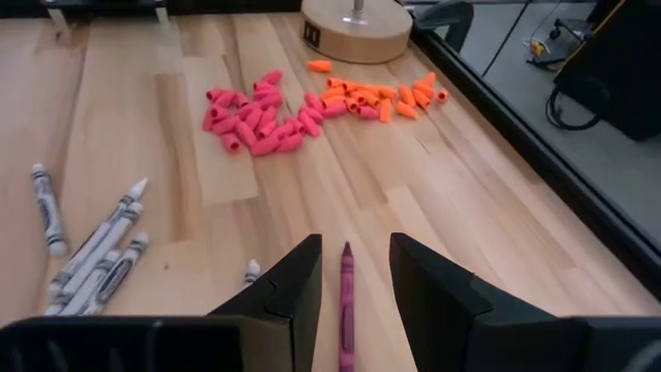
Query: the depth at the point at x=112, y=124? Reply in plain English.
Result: From the lens, the point at x=112, y=124 is about 28.3 centimeters away.
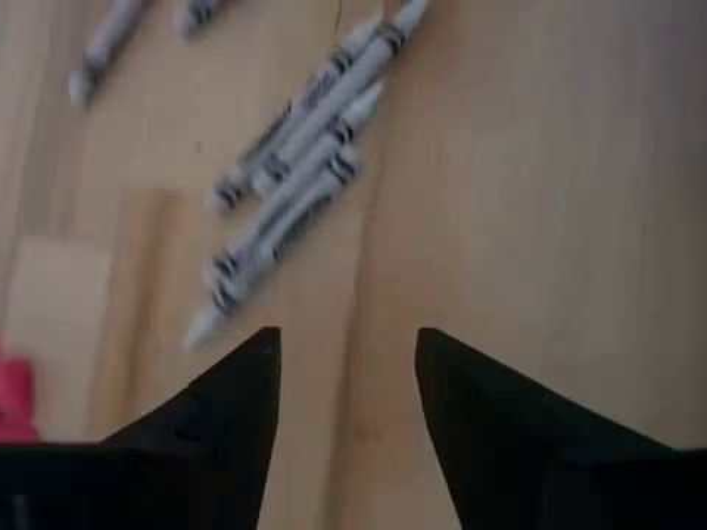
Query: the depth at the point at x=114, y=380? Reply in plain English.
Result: From the lens, the point at x=114, y=380 is about 16.9 centimeters away.
